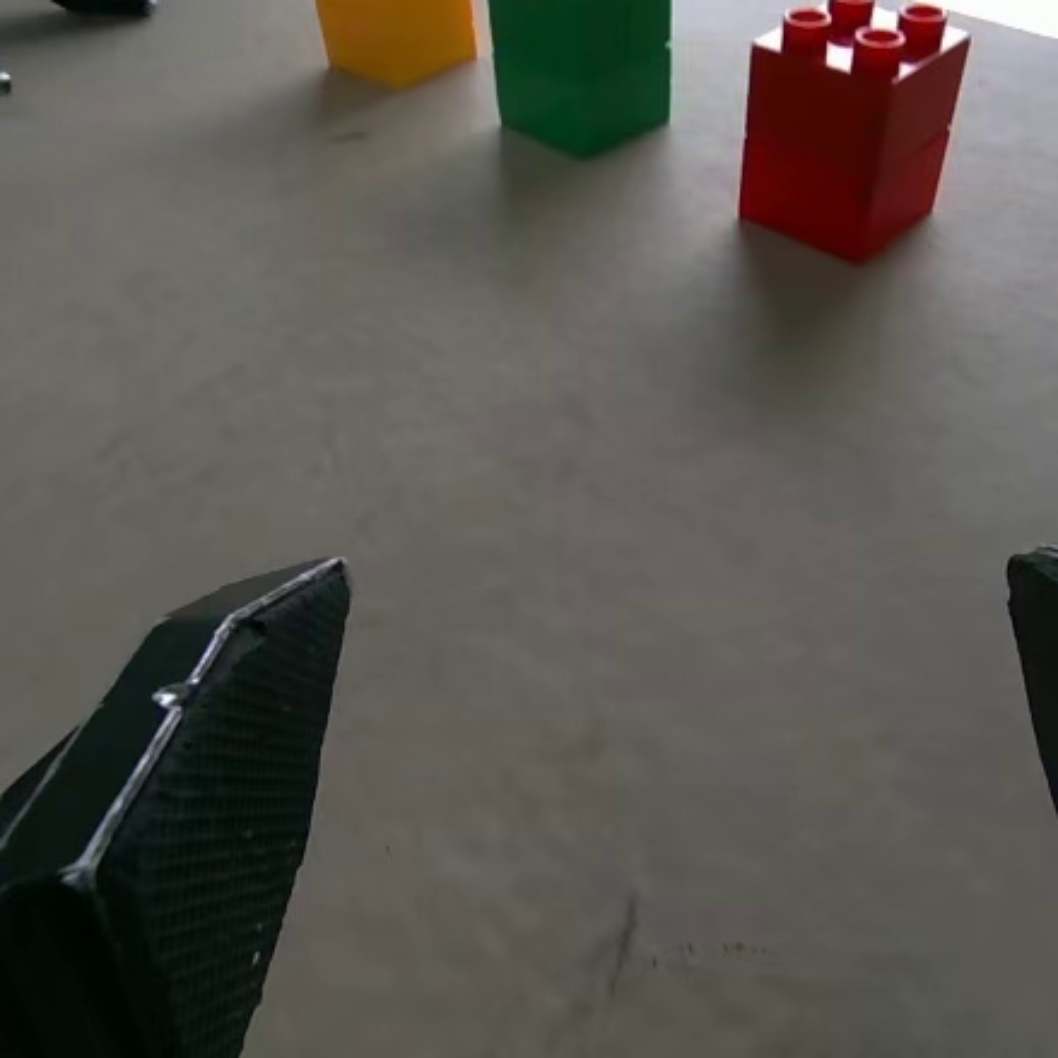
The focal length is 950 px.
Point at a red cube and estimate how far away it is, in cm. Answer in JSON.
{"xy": [854, 119], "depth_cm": 18.9}
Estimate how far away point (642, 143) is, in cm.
25.3
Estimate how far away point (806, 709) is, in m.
0.14
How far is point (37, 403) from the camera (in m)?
0.18
